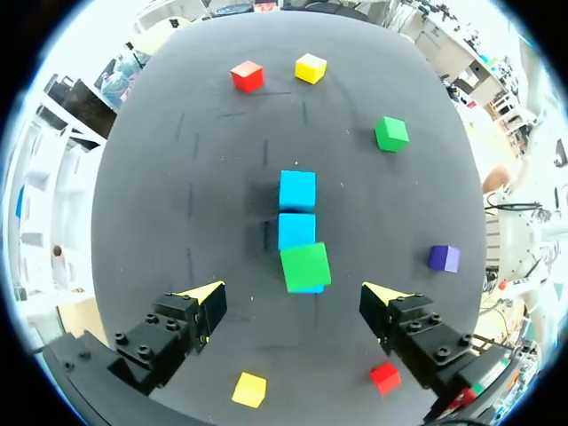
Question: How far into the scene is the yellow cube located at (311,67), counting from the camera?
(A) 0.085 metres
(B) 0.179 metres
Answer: (B)

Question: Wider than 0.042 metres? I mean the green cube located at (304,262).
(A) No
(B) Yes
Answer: (A)

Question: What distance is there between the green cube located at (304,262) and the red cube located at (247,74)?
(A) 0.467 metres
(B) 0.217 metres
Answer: (B)

